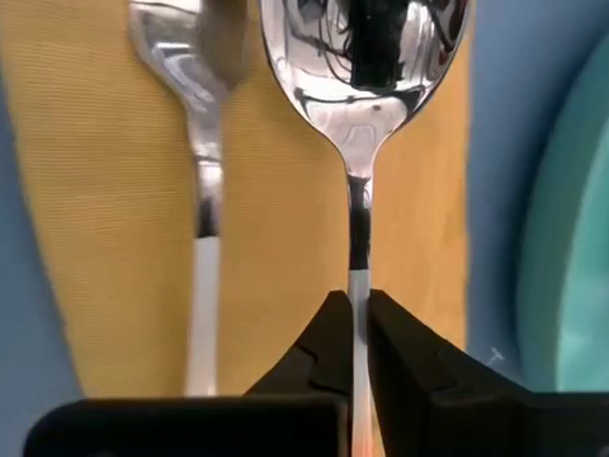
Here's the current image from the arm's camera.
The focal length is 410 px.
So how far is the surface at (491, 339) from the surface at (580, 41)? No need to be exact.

14cm.

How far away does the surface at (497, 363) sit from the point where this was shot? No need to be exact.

19cm.

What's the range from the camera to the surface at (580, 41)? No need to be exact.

17cm.

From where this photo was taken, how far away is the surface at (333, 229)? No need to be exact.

12cm.

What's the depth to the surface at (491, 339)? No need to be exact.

19cm.

